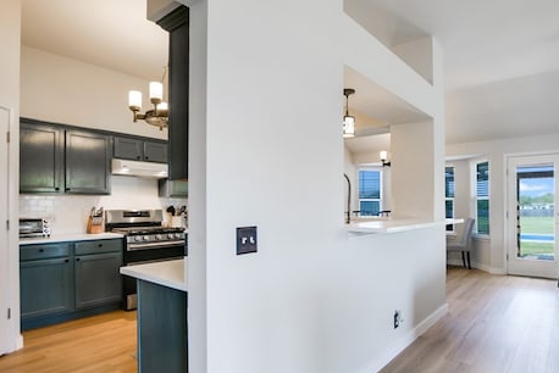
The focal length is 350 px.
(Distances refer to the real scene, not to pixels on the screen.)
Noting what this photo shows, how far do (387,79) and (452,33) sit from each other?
1.37 m

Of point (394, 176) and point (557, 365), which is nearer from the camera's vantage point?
point (557, 365)

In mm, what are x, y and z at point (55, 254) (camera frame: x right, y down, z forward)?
(-2364, 730, 3946)

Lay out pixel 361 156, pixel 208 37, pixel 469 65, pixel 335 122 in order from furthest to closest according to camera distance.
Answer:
pixel 361 156 → pixel 469 65 → pixel 335 122 → pixel 208 37

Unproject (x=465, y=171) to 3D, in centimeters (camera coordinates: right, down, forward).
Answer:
(371, -30, 670)

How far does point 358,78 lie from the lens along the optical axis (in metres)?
2.60

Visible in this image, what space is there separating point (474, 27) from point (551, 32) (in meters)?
0.87

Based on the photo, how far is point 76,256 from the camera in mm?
4091

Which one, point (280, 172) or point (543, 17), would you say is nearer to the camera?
point (280, 172)

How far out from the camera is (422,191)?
362 cm

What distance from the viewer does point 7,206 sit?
3304 millimetres

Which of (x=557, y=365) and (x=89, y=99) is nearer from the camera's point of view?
(x=557, y=365)

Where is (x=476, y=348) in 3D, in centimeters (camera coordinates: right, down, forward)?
(174, 142, 291)

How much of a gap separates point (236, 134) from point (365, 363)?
6.32 ft

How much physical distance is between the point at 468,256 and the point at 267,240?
6.09 m

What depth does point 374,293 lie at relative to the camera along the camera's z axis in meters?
2.59

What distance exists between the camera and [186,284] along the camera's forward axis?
63.3 inches

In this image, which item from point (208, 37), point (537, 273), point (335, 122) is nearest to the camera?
point (208, 37)

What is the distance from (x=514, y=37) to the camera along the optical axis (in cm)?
358

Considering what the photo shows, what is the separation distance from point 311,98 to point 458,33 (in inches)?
95.3

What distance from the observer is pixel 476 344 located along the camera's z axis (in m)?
2.99

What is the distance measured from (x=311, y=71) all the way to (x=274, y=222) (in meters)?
0.95

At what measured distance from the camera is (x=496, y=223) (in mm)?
6014
